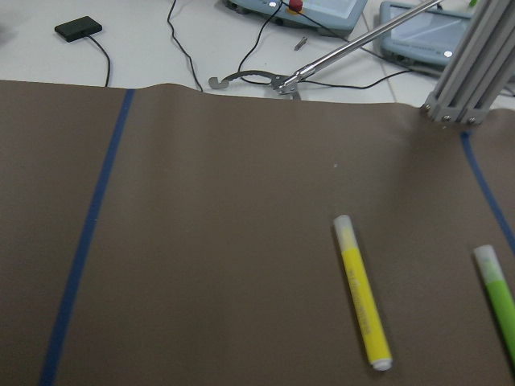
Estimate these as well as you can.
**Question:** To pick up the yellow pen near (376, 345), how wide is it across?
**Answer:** 1.7 cm

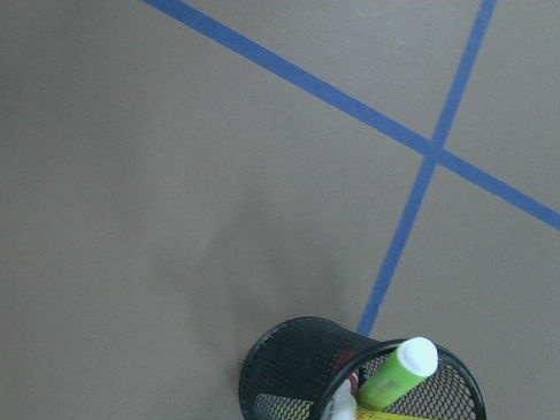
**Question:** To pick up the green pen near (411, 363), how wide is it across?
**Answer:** 1.6 cm

